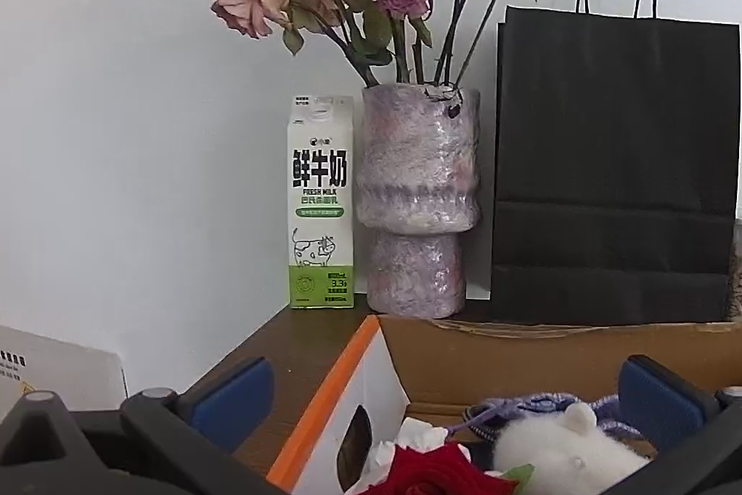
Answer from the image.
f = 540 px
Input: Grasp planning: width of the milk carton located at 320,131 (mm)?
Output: Approx. 70 mm.
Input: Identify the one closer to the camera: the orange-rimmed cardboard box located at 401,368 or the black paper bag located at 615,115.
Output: The orange-rimmed cardboard box.
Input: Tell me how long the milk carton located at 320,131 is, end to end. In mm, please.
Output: Approx. 235 mm.
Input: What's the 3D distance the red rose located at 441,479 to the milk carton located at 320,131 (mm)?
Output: Approx. 453 mm.
